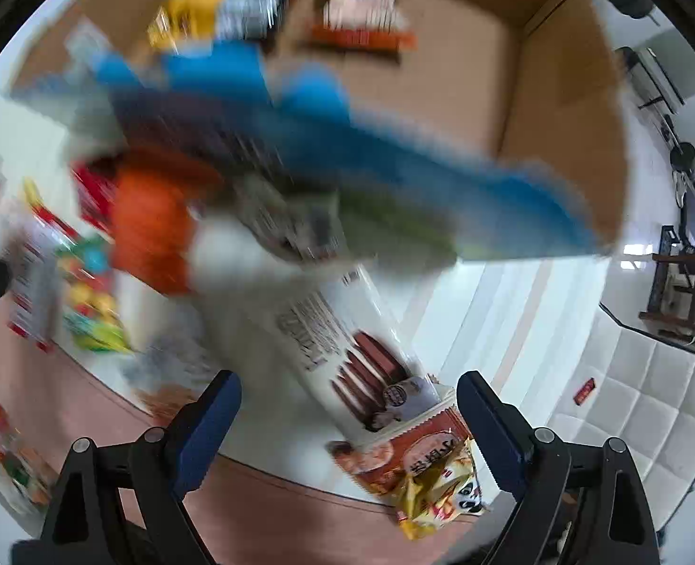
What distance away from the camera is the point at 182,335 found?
0.17 metres

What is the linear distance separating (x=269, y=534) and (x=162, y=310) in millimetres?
224

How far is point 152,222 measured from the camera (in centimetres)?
13.2

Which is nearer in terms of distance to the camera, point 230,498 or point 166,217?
point 166,217

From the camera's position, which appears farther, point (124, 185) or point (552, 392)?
point (552, 392)

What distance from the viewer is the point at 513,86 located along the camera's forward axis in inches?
5.67

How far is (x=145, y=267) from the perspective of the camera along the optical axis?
14.1 centimetres

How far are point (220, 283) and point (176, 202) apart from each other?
0.06m

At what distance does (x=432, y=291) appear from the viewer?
0.18 metres

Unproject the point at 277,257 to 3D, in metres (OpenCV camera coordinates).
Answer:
(-0.042, -0.015, 0.169)

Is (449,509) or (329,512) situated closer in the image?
(449,509)

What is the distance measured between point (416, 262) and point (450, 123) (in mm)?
92

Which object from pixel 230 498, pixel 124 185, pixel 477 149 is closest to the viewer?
pixel 124 185

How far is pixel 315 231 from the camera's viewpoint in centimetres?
14.5

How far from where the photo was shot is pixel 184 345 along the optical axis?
6.81 inches

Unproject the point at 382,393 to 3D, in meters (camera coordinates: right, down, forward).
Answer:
(0.019, 0.060, 0.149)

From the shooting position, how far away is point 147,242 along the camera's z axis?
0.14 metres

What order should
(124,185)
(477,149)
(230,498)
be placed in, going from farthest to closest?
(230,498) > (477,149) > (124,185)

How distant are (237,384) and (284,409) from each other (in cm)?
8.5

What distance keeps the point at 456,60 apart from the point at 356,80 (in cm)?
7.6

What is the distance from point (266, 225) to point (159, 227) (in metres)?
0.06

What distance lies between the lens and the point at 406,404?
0.491 ft

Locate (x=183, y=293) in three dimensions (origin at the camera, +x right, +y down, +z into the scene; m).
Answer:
(-0.105, 0.006, 0.167)
